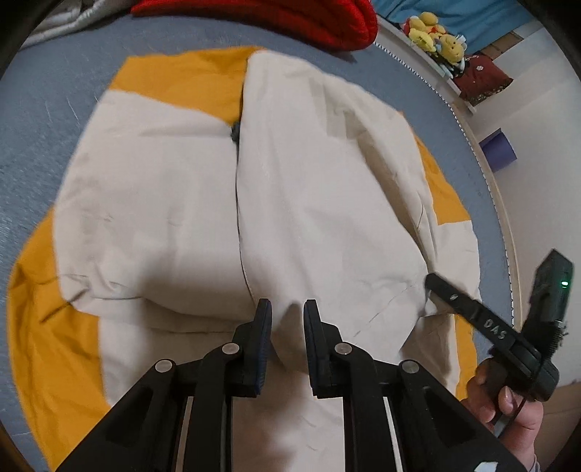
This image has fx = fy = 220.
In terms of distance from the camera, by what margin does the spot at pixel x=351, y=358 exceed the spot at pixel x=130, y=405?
approximately 2.8 cm

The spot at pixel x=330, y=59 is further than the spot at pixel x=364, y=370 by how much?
approximately 31.4 cm

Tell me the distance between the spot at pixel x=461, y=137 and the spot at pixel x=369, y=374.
approximately 109.5 cm

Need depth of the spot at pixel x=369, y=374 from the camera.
approximately 6.2 cm

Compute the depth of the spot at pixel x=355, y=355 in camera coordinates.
approximately 7.2 cm

